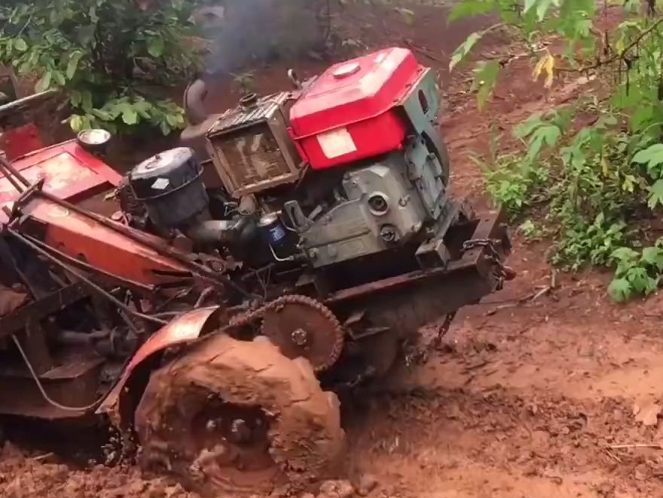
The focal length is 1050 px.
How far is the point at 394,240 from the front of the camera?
385 cm

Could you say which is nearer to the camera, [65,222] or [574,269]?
[65,222]

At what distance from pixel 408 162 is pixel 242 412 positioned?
1068mm

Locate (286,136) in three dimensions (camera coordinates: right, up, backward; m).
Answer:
(-0.16, 0.40, -3.83)

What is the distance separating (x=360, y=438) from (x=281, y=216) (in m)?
0.99

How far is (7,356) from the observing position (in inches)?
178

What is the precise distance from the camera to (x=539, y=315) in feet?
17.2

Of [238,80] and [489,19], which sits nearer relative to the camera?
[238,80]

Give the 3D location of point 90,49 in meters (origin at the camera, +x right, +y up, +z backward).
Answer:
(-1.71, 1.43, -7.76)

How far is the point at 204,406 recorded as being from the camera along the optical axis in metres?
3.82

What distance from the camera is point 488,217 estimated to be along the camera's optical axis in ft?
13.6

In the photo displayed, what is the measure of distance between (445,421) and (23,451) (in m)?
1.78

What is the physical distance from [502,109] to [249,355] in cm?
461

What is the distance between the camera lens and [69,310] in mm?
4725

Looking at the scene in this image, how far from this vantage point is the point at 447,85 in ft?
28.8

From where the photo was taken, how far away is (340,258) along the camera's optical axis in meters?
3.96

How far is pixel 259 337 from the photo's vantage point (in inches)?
151

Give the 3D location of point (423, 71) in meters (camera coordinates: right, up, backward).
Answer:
(0.35, 0.69, -4.06)

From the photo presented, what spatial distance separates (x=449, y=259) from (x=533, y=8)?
5.27 ft

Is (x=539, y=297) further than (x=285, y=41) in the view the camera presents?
No

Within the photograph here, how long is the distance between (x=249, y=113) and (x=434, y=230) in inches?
32.2

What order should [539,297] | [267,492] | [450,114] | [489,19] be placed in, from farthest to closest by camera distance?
1. [489,19]
2. [450,114]
3. [539,297]
4. [267,492]

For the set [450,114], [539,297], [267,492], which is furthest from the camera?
[450,114]
